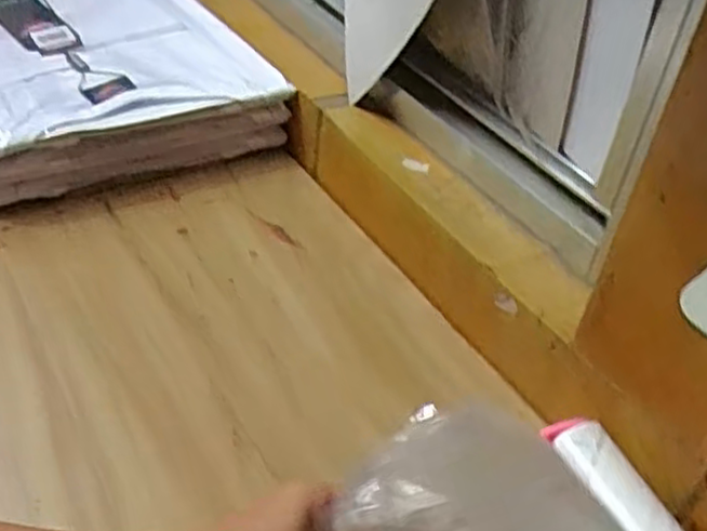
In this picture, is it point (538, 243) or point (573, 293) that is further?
point (538, 243)

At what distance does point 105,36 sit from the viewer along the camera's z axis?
0.72 m

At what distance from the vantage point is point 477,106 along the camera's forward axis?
0.58 meters

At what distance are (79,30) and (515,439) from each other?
1.887ft

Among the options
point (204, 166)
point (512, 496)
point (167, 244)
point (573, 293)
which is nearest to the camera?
point (512, 496)

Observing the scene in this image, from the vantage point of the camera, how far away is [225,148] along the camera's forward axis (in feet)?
2.32

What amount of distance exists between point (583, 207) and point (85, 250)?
35.9 cm

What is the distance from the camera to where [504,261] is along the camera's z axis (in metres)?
0.54

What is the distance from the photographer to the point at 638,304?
425mm

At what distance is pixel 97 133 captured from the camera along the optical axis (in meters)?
0.63

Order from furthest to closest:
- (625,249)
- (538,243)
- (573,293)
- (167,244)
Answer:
1. (167,244)
2. (538,243)
3. (573,293)
4. (625,249)

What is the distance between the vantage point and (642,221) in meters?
0.41

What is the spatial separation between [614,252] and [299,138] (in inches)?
13.50

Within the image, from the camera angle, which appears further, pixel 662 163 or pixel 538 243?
pixel 538 243

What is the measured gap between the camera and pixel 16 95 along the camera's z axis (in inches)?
25.09

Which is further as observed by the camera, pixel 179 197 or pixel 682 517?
pixel 179 197

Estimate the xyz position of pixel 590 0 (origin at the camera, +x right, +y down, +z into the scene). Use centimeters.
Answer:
(14.1, -15.7, 48.9)

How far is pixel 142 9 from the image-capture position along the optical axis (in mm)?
804

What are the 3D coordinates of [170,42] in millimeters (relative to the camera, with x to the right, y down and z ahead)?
(-171, -207, 761)

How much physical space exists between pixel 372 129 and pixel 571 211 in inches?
7.09

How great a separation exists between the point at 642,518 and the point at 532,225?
216mm

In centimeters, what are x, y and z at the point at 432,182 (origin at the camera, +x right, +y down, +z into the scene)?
(5.8, -6.1, 59.9)

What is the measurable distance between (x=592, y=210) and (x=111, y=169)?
14.74 inches
